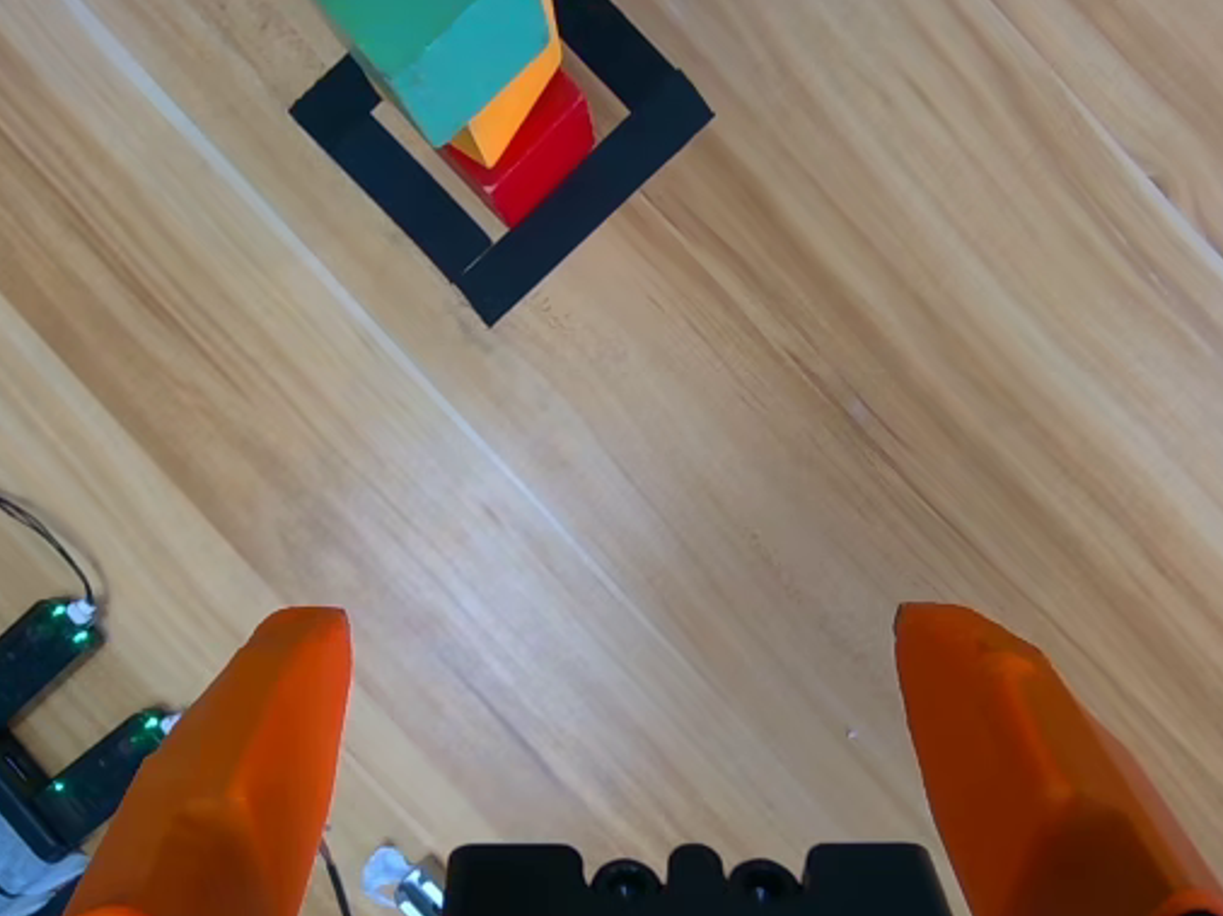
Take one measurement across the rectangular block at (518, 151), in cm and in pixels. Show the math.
Physical size ≈ 4.1 cm
Endpoints: (477, 190), (582, 93)
Size in pixels = √((582 − 477)² + (190 − 93)²) = 143 px
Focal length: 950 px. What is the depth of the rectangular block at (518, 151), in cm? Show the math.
Distance from the camera = focal length × physical size / size in pixels = 950 × 4.1 / 143 = 27.2 cm
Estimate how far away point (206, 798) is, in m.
0.09
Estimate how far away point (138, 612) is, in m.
0.34
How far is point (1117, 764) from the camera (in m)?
0.10
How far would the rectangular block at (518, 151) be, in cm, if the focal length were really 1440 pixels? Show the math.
Distance from the camera = focal length × physical size / size in pixels = 1440 × 4.1 / 143 = 41.3 cm
